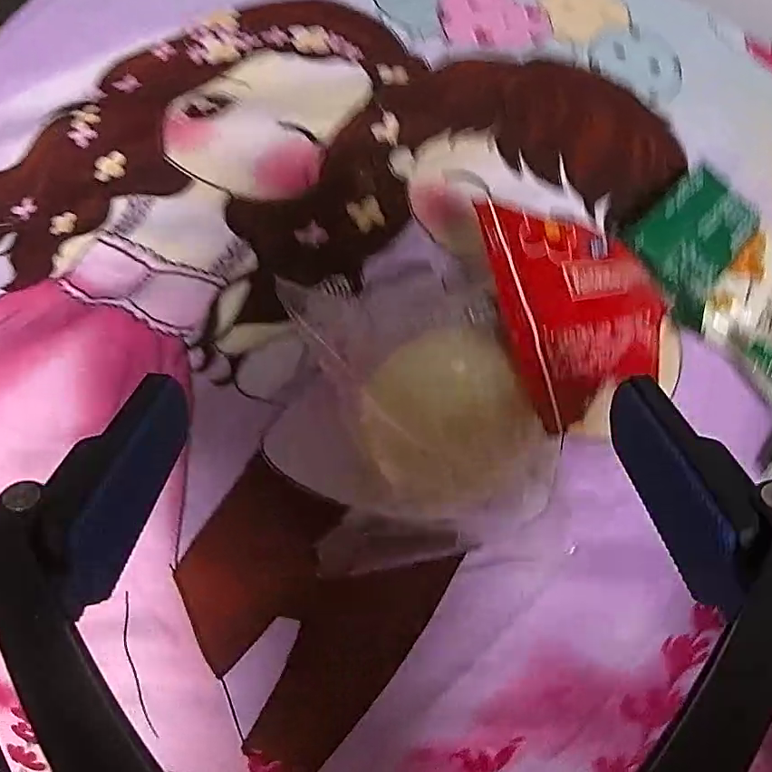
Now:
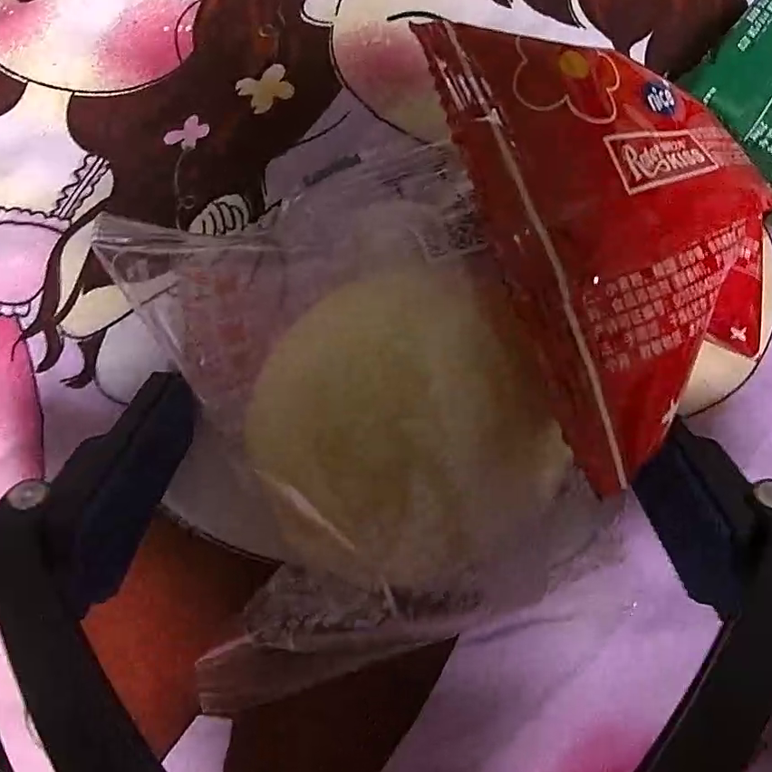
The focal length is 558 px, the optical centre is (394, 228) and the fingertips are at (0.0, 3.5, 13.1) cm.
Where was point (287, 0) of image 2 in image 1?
[380, 154]
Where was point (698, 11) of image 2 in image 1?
[648, 179]
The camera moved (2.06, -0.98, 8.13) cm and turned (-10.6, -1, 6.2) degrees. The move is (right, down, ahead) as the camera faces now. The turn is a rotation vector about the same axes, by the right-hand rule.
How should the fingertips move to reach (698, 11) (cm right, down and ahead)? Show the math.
Match in image 1: (648, 179)
Lens distortion: too large to triangulate
Estimated depth ~ 15.0 cm
Right of the camera ~ 9.7 cm
Down from the camera ~ -7.0 cm
Offset = (right, down, depth) - fingertips = (9.7, -7.0, 15.0) - (0.0, 3.5, 13.1) = (9.7, -10.5, 1.9) cm
If I closed now, would that point be between the fingertips? no
